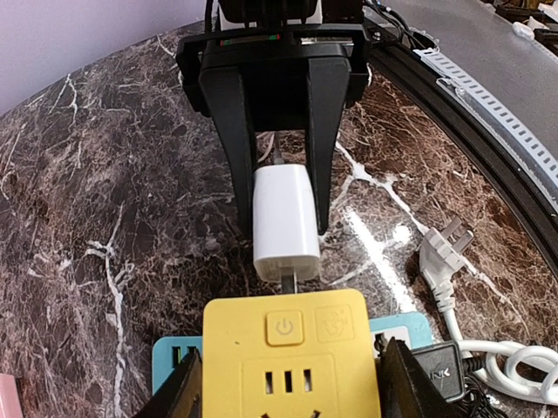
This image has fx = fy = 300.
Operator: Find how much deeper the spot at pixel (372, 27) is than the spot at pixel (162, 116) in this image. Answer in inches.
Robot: 2.5 inches
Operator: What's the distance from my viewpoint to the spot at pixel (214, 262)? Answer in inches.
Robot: 8.3 inches
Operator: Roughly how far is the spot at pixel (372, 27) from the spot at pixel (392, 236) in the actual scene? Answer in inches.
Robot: 13.2 inches
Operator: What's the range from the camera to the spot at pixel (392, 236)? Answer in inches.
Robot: 8.2 inches
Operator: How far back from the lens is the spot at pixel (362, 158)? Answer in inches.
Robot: 9.8 inches
